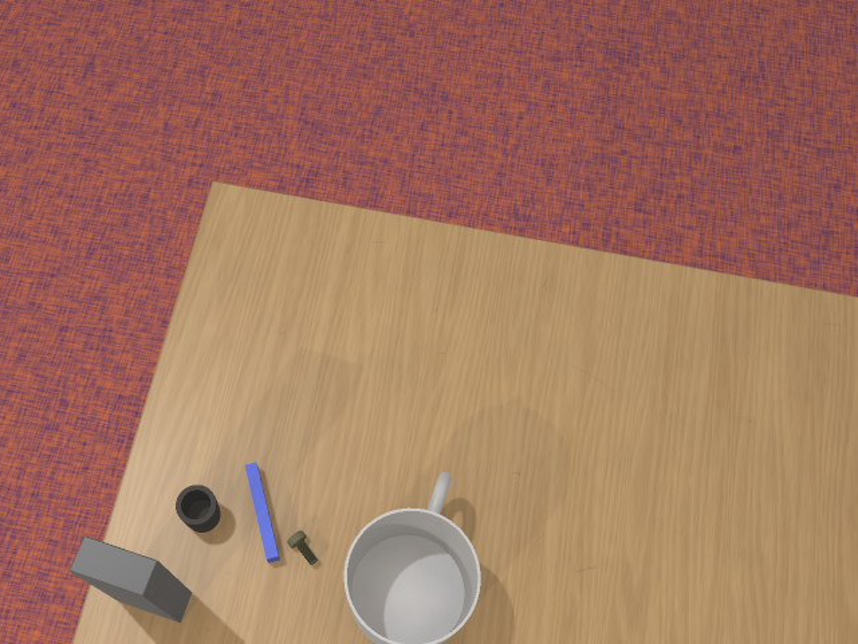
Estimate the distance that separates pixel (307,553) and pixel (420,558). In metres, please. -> approx. 0.088 m
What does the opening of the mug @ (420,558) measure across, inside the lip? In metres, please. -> approx. 0.092 m
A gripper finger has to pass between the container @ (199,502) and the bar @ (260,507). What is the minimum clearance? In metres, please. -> approx. 0.027 m
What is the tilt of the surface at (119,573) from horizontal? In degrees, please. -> approx. 0°
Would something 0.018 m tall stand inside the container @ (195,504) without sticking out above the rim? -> yes
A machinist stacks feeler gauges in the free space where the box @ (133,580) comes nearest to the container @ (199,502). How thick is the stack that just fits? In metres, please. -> approx. 0.043 m
